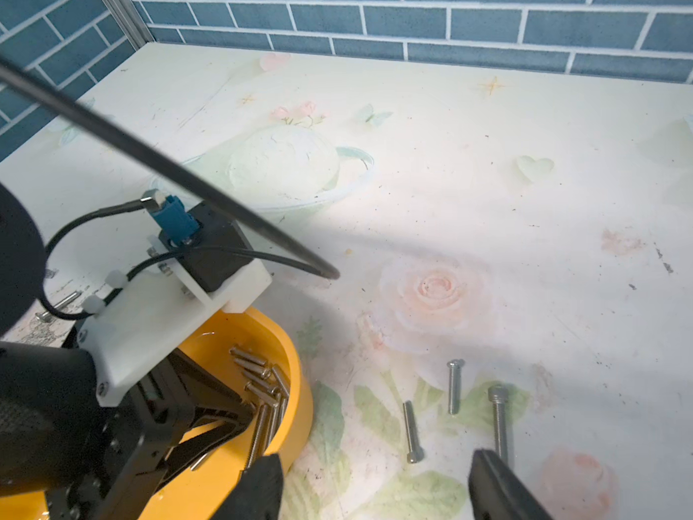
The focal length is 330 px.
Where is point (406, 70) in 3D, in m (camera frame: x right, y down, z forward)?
(0.085, -0.244, 0.469)

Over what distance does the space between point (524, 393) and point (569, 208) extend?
0.168 m

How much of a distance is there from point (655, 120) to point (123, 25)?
0.854m

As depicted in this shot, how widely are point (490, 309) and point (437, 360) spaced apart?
0.059m

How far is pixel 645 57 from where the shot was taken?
363mm

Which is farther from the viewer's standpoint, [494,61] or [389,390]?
[494,61]

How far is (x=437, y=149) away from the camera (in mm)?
369

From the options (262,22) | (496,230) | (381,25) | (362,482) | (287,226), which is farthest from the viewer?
(262,22)

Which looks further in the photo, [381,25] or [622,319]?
[381,25]

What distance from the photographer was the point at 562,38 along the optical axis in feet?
1.278

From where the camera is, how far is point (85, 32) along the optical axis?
634 mm

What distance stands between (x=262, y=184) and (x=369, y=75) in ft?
0.734

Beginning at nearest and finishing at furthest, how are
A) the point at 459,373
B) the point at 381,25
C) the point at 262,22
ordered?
the point at 459,373 → the point at 381,25 → the point at 262,22

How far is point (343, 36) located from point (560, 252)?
17.55 inches

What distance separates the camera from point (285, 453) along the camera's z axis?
0.189m

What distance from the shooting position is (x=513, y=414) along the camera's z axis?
213mm

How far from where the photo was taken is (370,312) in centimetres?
27.7

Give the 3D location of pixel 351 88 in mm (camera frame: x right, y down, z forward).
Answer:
(9, -219, 470)

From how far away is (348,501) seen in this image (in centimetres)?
20.7

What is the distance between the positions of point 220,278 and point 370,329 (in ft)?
0.467

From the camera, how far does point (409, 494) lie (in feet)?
0.662

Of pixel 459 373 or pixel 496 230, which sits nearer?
pixel 459 373

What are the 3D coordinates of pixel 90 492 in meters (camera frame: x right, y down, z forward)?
(-0.106, 0.091, 0.142)
